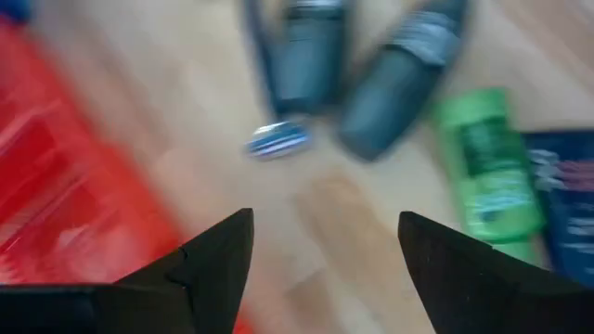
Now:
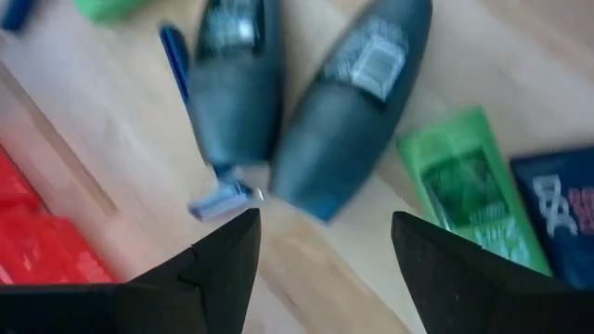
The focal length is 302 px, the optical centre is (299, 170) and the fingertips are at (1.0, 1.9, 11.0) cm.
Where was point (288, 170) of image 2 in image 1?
[355, 111]
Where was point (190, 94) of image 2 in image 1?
[271, 45]
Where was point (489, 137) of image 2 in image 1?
[507, 109]
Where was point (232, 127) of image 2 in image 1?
[311, 72]
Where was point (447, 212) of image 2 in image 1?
[468, 162]
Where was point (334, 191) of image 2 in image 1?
[384, 135]
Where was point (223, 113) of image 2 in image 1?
[305, 60]
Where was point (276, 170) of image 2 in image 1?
[345, 110]
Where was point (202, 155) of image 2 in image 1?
[269, 98]
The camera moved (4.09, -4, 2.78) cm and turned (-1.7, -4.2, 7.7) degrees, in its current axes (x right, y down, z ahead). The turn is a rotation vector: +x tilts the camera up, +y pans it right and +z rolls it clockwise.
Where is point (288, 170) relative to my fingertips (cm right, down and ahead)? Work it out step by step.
Same point in image 1: (355, 111)
Lens distortion: small
With the camera's turn undone = (355, 111) rotated by (1.7, 4.2, -7.7) degrees = (369, 92)
Shift in x = 369 - 288 = 81 px
Pixels from centre = 369 - 299 = 70 px
Depth = (focal length * move right - pixels from centre * move ahead) / shift = (302 * 4.09 - 70 * 2.78) / 81 = (1235.18 - 194.6) / 81 = 1040.58 / 81 = 12.8 cm
Right of the camera = (x - centre x) * depth / focal length = (288 - 299) * 12.8 / 302 = -0.5 cm
Down from the camera = (y - centre y) * depth / focal length = (170 - 170) * 12.8 / 302 = 0.0 cm
From the fingertips = (right, down, depth) - fingertips = (-0.5, 0.0, 12.8) - (1.0, 1.9, 11.0) = (-1.5, -1.9, 1.8) cm
Between the fingers? no
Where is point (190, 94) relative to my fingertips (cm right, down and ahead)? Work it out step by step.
Same point in image 1: (271, 45)
Lens distortion: small
With the camera's turn undone = (271, 45) rotated by (1.7, 4.2, -7.7) degrees = (276, 39)
Shift in x = 276 - 190 = 86 px
Pixels from centre = 276 - 299 = -23 px
Depth = (focal length * move right - pixels from centre * move ahead) / shift = (302 * 4.09 - (-23) * 2.78) / 86 = (1235.18 - (-63.94)) / 86 = 1299.12 / 86 = 15.1 cm
Right of the camera = (x - centre x) * depth / focal length = (190 - 299) * 15.1 / 302 = -5.4 cm
Down from the camera = (y - centre y) * depth / focal length = (94 - 170) * 15.1 / 302 = -3.8 cm
From the fingertips = (right, down, depth) - fingertips = (-5.4, -3.8, 15.1) - (1.0, 1.9, 11.0) = (-6.4, -5.7, 4.1) cm
Between the fingers? no
